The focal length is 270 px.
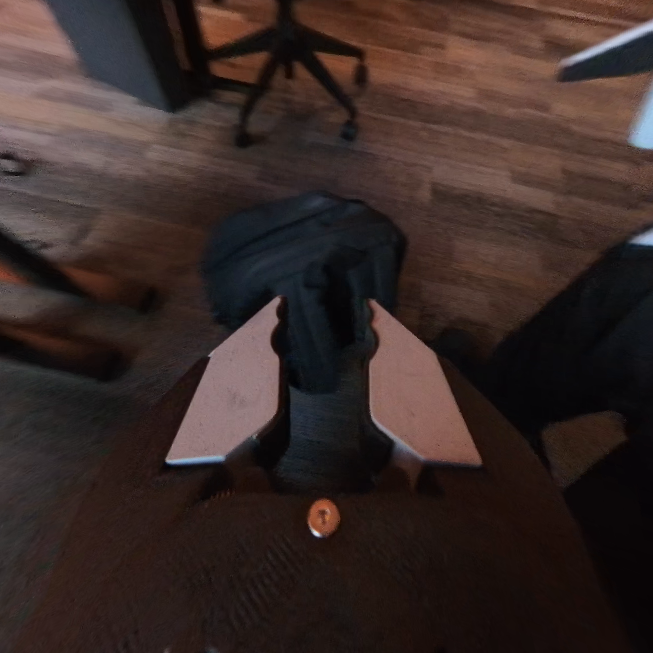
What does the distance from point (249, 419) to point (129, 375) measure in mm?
749

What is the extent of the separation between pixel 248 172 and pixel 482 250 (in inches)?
32.46

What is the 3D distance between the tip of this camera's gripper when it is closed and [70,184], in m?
1.177

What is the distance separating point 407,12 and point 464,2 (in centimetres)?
39.4

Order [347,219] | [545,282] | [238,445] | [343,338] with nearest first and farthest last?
[238,445] < [347,219] < [343,338] < [545,282]

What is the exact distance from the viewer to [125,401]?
0.636 meters

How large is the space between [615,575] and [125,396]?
820mm

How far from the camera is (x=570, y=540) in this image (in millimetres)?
50

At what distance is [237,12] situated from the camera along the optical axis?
1.358 m

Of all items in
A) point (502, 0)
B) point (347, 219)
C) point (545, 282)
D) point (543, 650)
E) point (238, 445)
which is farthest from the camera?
point (502, 0)

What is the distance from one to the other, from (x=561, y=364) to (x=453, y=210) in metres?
0.753

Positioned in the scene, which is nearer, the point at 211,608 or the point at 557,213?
the point at 211,608

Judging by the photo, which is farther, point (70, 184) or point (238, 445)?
point (70, 184)

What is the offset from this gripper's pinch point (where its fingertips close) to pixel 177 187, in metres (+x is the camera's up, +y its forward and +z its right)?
(0.442, 0.749, -0.491)

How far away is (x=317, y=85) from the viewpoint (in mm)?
1161

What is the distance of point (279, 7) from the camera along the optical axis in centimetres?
79.0

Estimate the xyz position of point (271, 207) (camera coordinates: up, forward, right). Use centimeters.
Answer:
(15.7, 36.3, -7.3)

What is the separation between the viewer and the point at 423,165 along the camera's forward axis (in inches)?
40.07

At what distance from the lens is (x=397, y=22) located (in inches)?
55.54

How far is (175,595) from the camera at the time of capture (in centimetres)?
4.1

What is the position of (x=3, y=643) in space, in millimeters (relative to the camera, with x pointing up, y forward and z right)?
(-545, 471, -555)

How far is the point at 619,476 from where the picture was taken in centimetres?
25.8

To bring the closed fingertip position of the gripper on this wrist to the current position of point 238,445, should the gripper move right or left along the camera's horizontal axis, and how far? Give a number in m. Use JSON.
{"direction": "left", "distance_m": 0.021}

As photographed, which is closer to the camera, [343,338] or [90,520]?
[90,520]

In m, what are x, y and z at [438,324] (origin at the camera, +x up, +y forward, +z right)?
(0.006, 0.769, 0.313)

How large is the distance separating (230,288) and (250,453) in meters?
0.309

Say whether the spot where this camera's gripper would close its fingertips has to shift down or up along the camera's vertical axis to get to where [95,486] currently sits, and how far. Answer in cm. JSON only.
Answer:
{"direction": "down", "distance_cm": 4.9}
